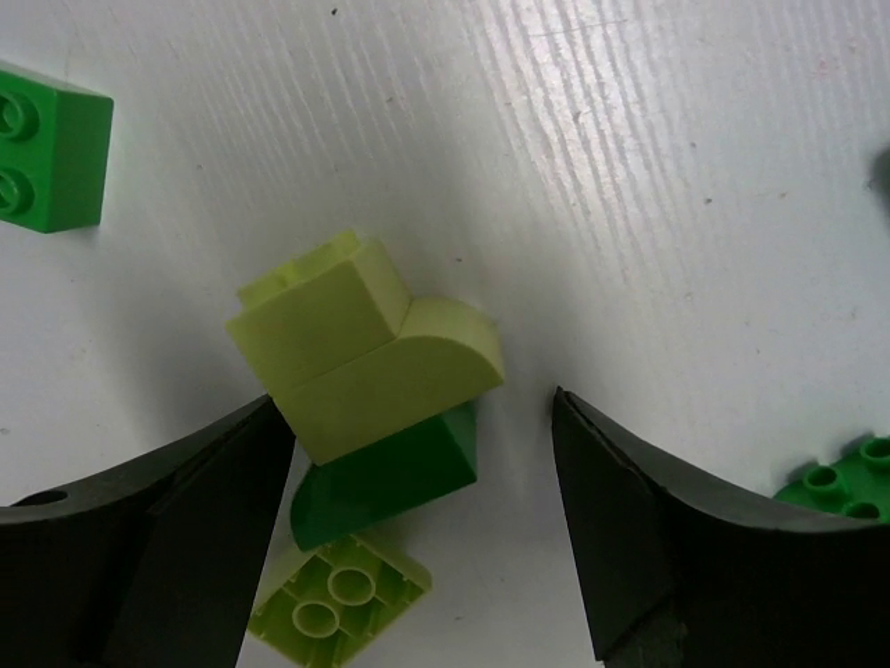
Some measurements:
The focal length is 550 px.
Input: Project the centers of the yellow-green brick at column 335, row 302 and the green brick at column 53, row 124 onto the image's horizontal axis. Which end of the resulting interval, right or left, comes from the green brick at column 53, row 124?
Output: left
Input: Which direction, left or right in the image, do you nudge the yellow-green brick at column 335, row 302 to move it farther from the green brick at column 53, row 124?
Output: right
